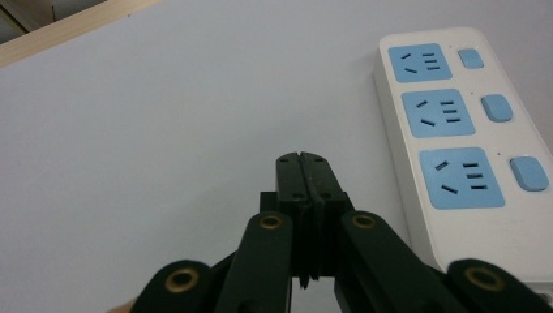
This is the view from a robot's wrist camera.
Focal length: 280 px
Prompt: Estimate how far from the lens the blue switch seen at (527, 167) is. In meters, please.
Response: 0.142 m

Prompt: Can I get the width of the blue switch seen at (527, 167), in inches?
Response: 0.6 in

